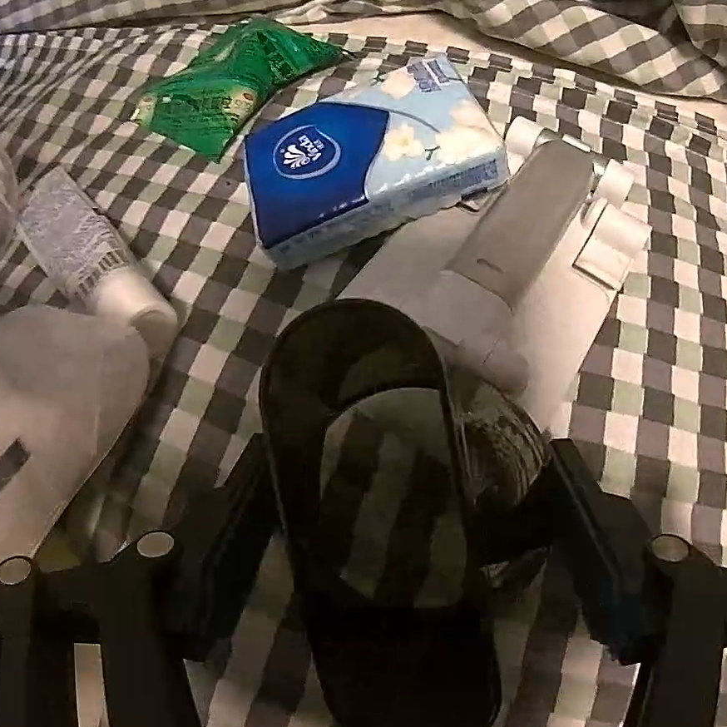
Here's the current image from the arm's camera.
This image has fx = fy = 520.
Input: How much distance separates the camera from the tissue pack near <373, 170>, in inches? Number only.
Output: 5.3
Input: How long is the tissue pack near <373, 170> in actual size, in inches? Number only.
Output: 2.8
